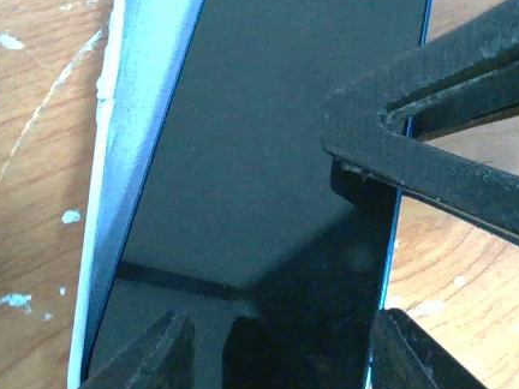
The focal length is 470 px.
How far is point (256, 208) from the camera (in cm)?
12.4
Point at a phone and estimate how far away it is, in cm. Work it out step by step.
Position in the image: (242, 238)
Edge pixels: (146, 174), (394, 217)
Size in the image = √((394 - 146)² + (217 - 174)²) = 252 px
Actual size ≈ 6.8 cm
Depth = focal length × actual size / size in the image = 470 × 6.8 / 252 = 12.7 cm
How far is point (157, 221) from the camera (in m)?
0.127
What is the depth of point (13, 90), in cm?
13.6
